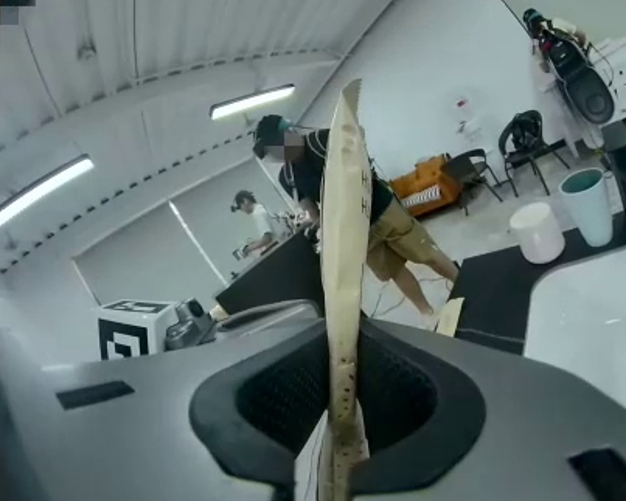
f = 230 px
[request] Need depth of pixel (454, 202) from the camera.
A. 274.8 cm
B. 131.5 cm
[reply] A
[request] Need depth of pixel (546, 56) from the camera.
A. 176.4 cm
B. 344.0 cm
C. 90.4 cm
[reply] C
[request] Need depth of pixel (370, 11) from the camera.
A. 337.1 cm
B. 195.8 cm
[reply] B
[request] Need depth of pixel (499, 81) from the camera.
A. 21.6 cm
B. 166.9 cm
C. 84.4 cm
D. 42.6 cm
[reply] B
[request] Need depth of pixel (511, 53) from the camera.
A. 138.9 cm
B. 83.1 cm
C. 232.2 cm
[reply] A
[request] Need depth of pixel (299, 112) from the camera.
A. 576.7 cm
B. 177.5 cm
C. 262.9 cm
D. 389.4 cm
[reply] D
